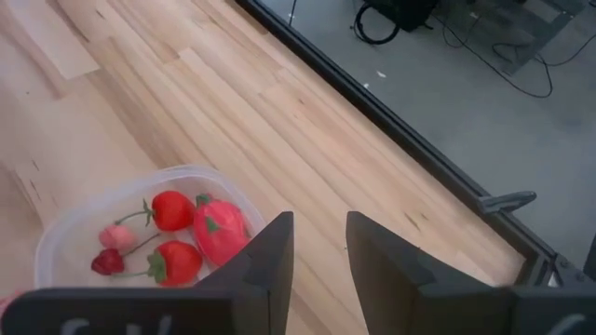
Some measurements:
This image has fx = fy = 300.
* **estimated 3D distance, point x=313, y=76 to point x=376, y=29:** 195.4 cm.
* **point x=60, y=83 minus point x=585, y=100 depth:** -196.8 cm.
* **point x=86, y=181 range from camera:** 30.7 cm.
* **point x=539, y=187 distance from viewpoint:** 173.0 cm.
